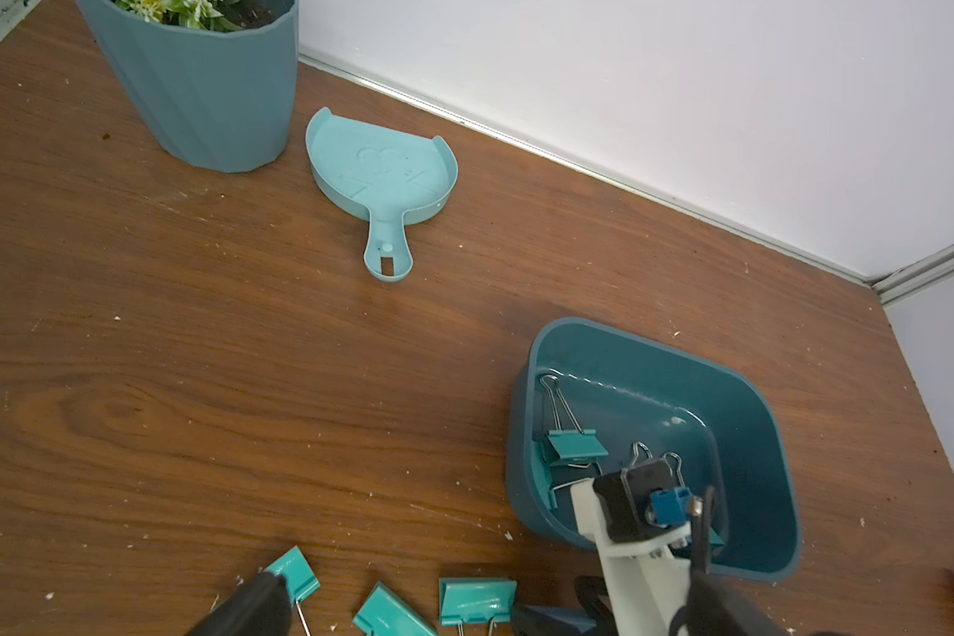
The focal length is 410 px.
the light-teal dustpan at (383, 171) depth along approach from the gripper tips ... 37 centimeters
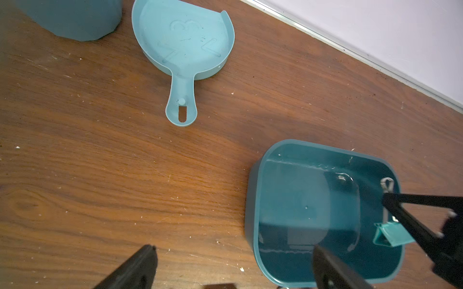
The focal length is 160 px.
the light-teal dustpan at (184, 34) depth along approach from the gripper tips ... 24 centimeters
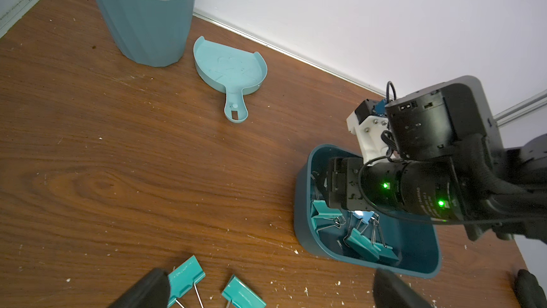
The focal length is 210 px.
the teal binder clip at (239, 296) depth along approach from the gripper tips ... 10 centimeters
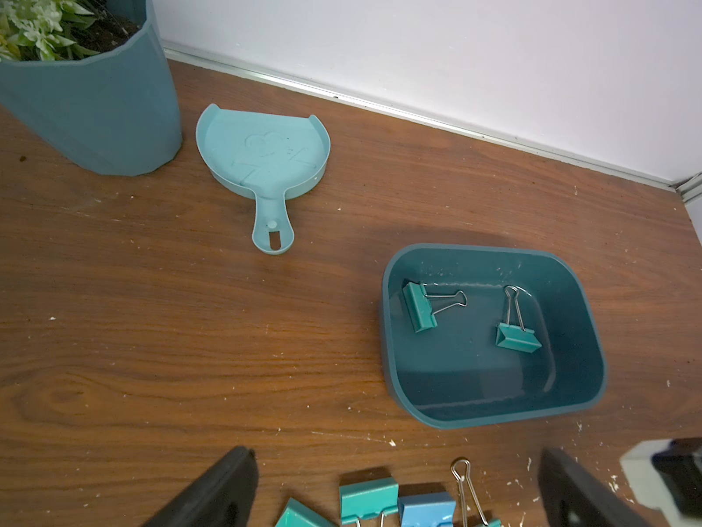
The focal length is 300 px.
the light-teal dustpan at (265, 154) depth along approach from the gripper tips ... 32 centimeters
